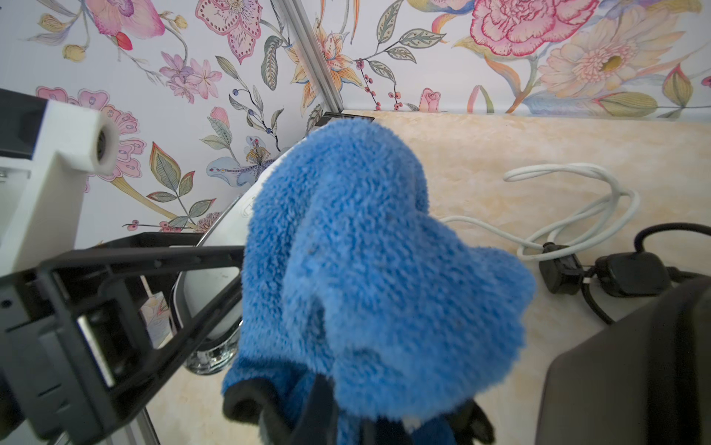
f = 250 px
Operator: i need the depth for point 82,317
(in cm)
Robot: 8.5
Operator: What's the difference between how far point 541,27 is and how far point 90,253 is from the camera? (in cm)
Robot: 27.3
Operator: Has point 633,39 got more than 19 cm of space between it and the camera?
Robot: yes
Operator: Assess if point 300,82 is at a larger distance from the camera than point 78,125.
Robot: yes
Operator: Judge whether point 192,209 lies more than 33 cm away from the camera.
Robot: yes
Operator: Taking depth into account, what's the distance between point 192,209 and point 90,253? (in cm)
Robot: 46.8
